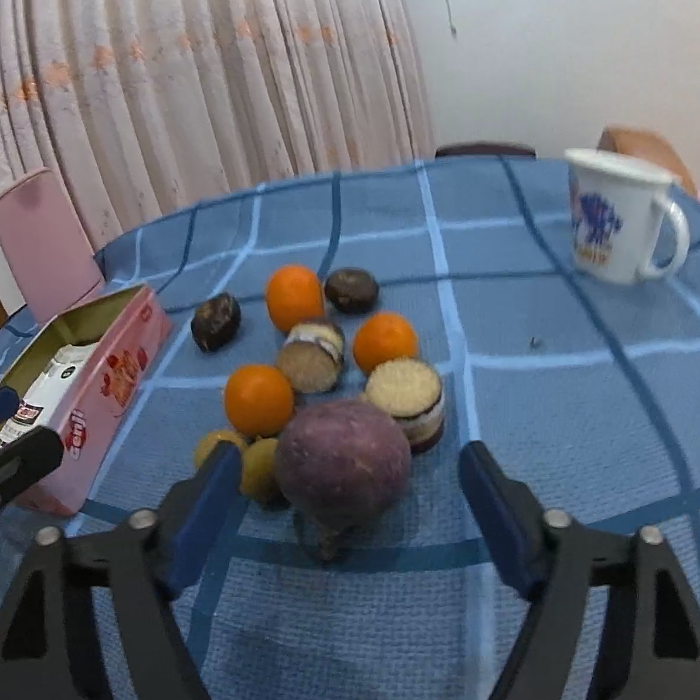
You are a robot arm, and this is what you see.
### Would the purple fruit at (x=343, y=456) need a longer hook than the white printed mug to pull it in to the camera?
No.

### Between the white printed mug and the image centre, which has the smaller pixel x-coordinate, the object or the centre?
The centre.

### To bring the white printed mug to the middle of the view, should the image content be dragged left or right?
Left.

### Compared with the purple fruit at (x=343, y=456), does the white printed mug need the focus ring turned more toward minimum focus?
No.

